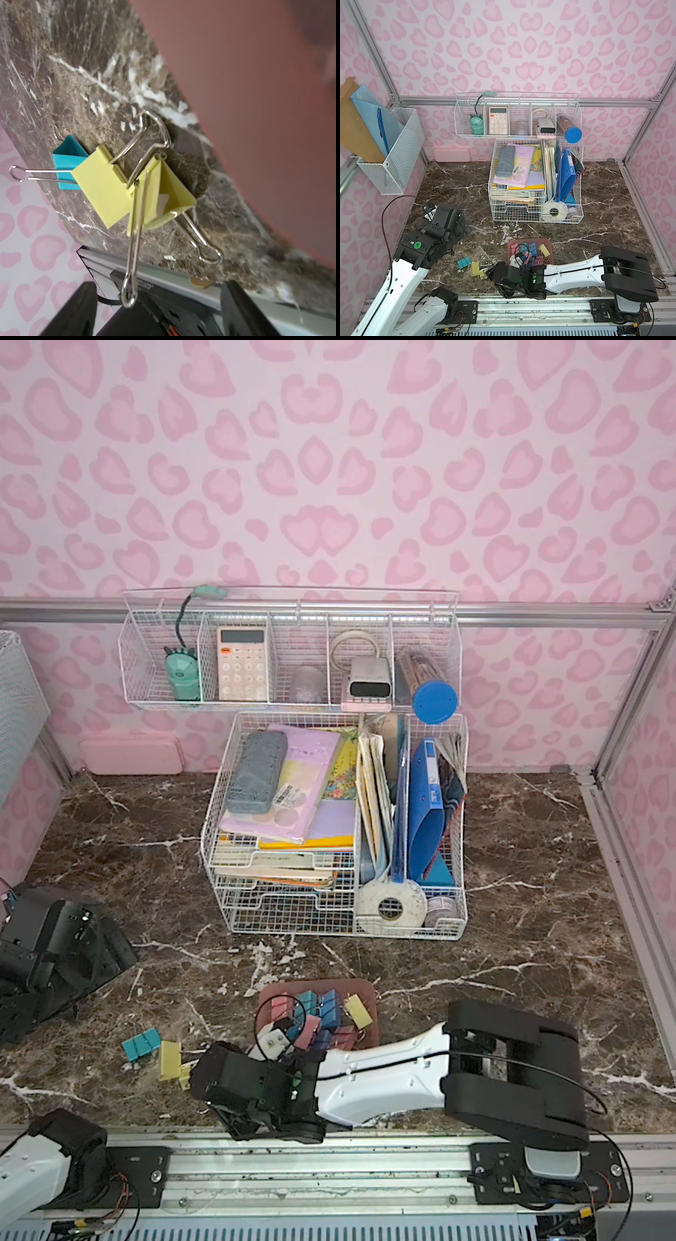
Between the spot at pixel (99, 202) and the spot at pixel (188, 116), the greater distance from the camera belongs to the spot at pixel (99, 202).
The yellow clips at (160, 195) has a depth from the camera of 107 mm.
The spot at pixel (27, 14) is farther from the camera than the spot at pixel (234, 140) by 64 mm.
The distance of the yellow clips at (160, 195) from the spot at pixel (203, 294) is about 102 mm.
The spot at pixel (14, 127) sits 346 mm from the camera.
